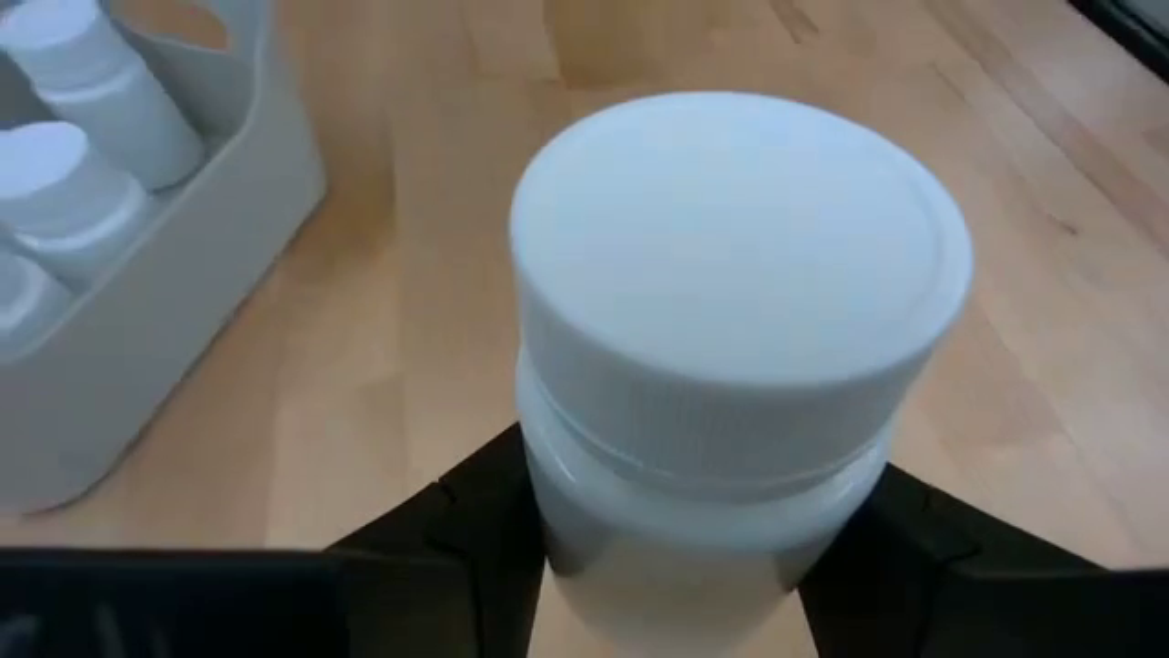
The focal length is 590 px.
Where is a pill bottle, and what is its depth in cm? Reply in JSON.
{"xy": [735, 329], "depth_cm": 4.9}
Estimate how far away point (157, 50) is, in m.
0.251
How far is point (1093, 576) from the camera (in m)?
0.041
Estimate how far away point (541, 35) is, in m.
0.344
